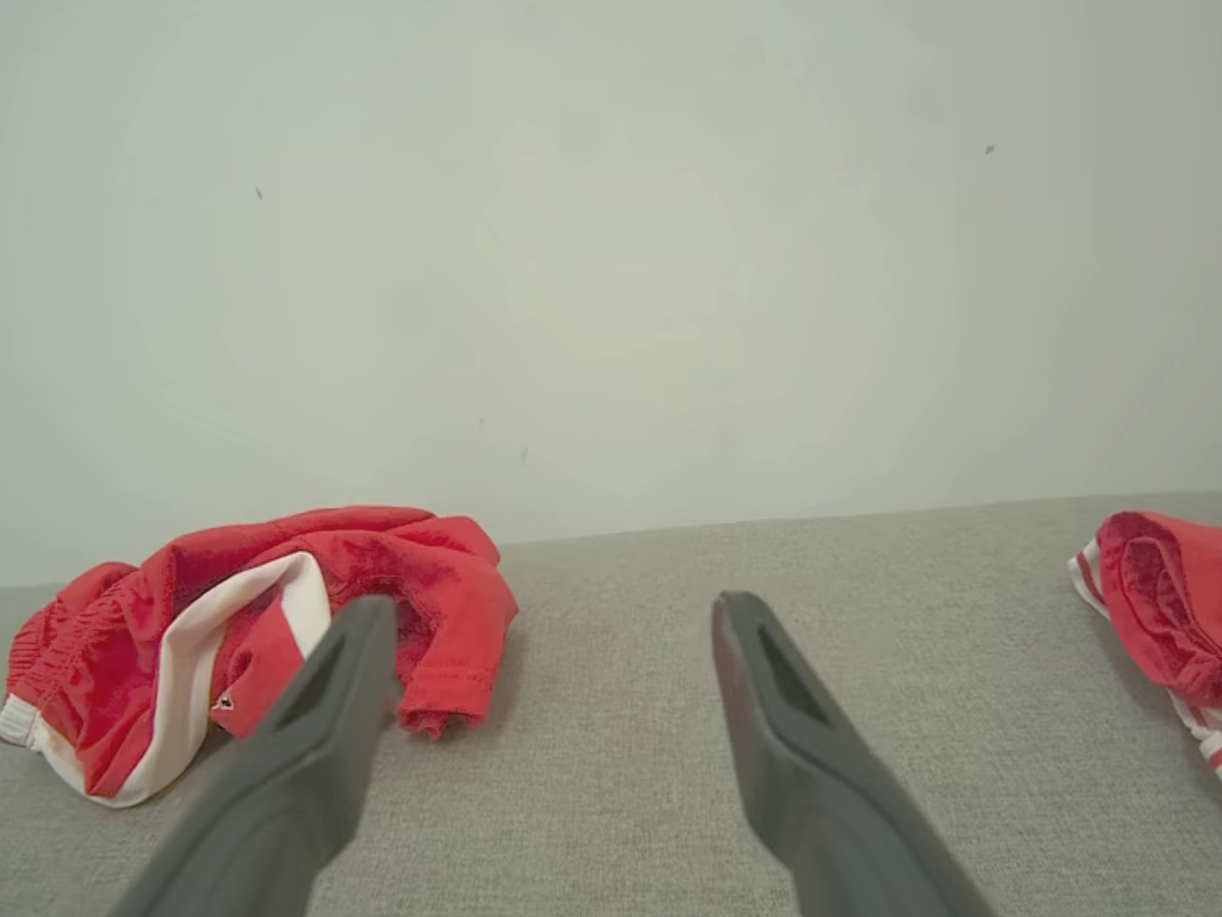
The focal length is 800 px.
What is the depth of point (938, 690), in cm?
30.4
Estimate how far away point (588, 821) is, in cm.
26.6
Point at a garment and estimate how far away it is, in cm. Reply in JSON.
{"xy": [162, 653], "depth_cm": 30.0}
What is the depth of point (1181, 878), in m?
0.220
